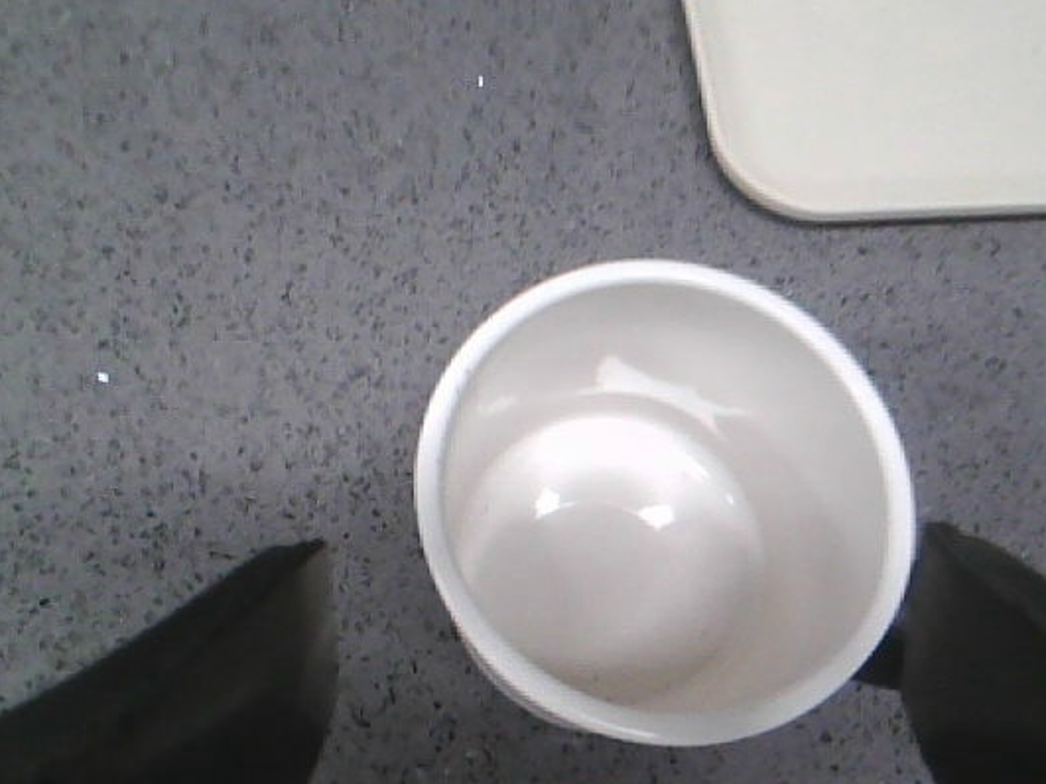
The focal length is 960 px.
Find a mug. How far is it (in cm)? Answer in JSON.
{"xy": [668, 509], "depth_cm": 26.7}
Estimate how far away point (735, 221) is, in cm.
30.5
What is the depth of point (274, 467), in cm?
25.5
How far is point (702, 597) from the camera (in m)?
0.256
